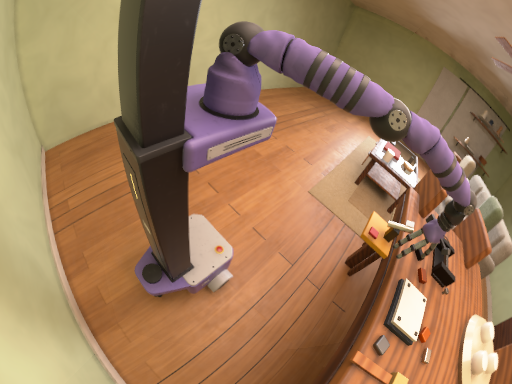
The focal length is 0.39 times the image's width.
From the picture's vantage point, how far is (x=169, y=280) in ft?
2.672

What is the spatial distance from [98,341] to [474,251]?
2134mm

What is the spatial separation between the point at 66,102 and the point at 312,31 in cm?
427.1

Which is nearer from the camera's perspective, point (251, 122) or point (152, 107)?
point (152, 107)

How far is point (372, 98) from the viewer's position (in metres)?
0.313

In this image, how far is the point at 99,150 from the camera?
1.501 meters

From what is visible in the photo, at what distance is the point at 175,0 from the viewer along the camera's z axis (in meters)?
0.167

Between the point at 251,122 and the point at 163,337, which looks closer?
the point at 251,122

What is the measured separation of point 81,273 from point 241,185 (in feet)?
4.537

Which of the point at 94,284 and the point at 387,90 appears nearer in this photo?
the point at 94,284

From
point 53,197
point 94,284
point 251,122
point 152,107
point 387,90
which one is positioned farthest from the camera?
point 387,90

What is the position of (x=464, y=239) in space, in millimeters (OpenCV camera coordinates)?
(1326, 302, 763)

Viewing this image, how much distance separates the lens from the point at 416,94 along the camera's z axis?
337.9 centimetres

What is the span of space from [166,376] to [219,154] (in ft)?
3.662

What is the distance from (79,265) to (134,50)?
1.325 m

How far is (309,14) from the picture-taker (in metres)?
2.651

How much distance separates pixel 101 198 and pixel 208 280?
3.424 ft

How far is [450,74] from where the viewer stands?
2.410 meters

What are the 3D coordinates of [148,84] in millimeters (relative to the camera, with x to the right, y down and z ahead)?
(-160, -160, 241)

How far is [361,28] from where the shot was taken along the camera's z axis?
3.434 meters

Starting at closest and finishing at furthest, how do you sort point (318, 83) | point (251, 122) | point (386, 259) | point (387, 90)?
1. point (318, 83)
2. point (251, 122)
3. point (386, 259)
4. point (387, 90)

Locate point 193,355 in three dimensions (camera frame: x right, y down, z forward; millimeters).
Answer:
(-327, 856, 778)

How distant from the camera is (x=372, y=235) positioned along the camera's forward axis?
56.5cm
